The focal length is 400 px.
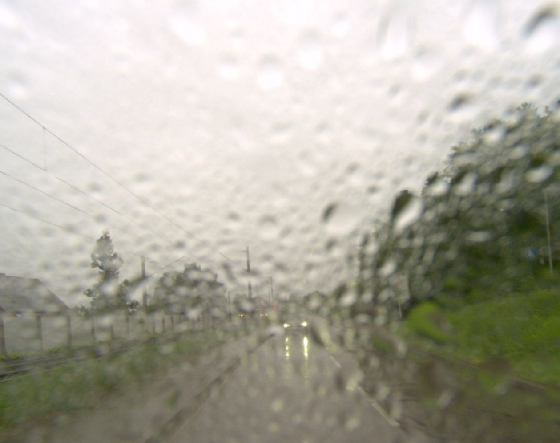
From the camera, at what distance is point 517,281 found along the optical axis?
27.7 metres

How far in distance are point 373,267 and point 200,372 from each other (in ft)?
74.2

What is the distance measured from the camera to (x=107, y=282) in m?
47.5

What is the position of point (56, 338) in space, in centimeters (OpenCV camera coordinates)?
(-1164, 599, 2027)

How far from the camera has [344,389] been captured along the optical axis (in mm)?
8046

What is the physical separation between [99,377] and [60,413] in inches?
50.8

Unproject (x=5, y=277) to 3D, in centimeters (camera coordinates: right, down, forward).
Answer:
(-2897, 595, 4266)

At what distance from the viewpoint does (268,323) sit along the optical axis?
1768 inches

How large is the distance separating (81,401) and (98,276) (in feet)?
146

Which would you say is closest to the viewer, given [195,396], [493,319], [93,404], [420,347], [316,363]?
[93,404]

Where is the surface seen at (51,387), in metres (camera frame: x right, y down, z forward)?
(-3.87, 2.76, 6.39)

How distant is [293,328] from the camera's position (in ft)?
103

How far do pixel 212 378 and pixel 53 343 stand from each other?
14.6 meters

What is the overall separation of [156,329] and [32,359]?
16.1 meters

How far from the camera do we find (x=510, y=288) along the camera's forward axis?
28600mm

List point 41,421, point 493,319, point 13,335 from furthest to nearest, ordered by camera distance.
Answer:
1. point 13,335
2. point 493,319
3. point 41,421

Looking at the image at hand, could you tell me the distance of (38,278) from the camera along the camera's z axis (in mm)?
47744

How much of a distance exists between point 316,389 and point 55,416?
4.95 metres

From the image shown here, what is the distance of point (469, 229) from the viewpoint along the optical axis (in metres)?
28.0

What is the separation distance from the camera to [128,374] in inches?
334

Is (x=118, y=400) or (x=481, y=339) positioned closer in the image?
(x=118, y=400)

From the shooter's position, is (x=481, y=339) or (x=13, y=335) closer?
(x=481, y=339)

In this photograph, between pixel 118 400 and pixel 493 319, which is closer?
pixel 118 400
